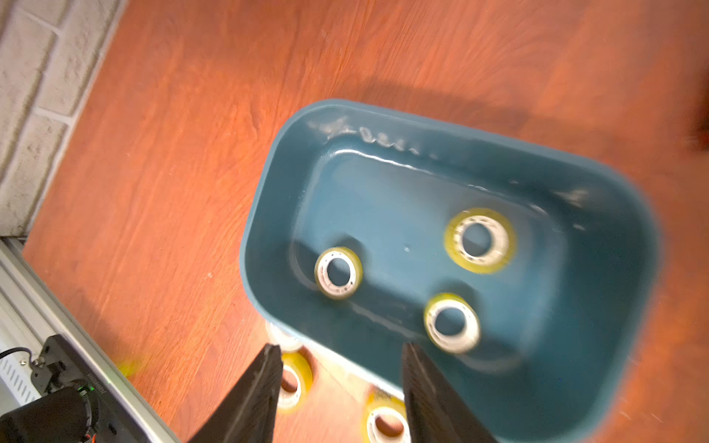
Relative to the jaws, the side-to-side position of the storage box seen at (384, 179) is 3.4 cm to the right.
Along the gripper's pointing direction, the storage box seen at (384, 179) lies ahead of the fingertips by 16.1 cm.
